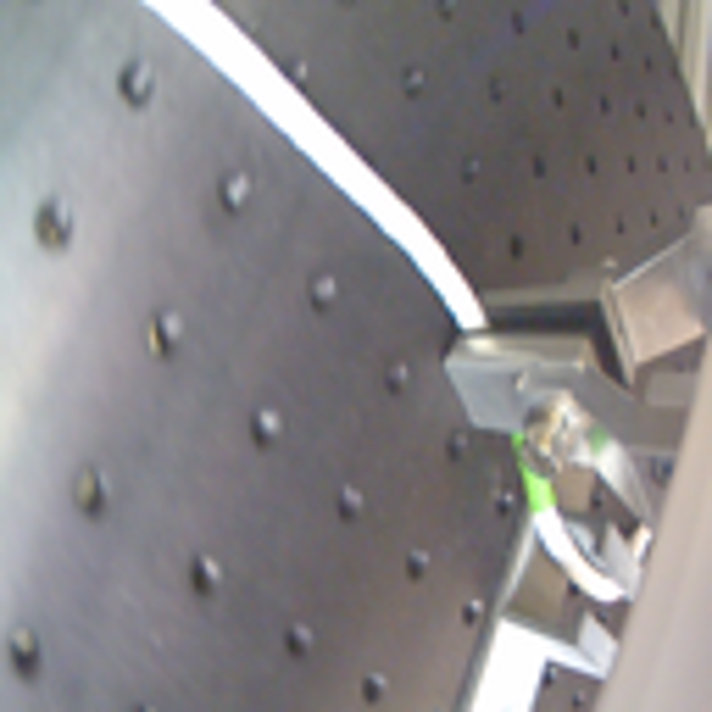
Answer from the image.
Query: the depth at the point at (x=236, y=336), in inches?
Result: 4.3 inches
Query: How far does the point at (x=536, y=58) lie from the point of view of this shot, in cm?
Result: 17.2 centimeters
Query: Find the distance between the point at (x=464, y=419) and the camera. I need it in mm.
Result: 146 millimeters
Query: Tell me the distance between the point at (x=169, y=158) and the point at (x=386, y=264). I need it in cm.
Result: 5.2 centimeters
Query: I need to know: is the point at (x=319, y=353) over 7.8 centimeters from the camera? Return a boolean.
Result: true
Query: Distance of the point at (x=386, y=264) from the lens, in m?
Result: 0.131 meters
